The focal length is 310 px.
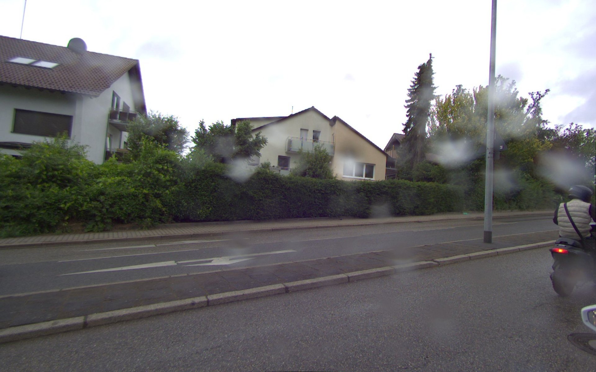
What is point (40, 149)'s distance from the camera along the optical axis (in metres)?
12.1

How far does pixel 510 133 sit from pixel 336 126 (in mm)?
14457

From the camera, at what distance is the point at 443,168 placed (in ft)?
83.1

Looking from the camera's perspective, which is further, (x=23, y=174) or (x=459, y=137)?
(x=459, y=137)

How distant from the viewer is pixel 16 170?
1126 centimetres

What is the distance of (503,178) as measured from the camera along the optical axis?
28679mm

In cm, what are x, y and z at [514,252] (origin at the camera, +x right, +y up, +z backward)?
(538, -156, -768)

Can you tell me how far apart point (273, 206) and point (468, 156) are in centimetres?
1769

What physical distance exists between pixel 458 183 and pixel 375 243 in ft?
60.2

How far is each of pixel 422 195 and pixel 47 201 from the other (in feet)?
67.0

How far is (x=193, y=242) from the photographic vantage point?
13354mm

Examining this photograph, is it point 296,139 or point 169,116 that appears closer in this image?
point 169,116

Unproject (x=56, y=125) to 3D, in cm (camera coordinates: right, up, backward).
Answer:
(-1455, 359, -1827)

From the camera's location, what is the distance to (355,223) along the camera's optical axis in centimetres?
1535

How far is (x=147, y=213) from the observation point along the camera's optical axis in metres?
12.5

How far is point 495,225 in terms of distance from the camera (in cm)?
1418

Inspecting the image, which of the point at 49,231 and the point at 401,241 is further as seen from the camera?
the point at 49,231

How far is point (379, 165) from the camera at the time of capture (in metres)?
29.6

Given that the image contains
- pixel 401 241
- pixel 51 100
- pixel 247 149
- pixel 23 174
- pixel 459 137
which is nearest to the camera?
pixel 401 241

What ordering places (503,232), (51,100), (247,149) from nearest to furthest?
(503,232), (51,100), (247,149)

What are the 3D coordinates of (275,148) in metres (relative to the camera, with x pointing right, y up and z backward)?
(-2.38, 3.67, -28.94)

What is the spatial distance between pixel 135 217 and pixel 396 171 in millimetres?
27316

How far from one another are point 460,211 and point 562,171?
65.3ft
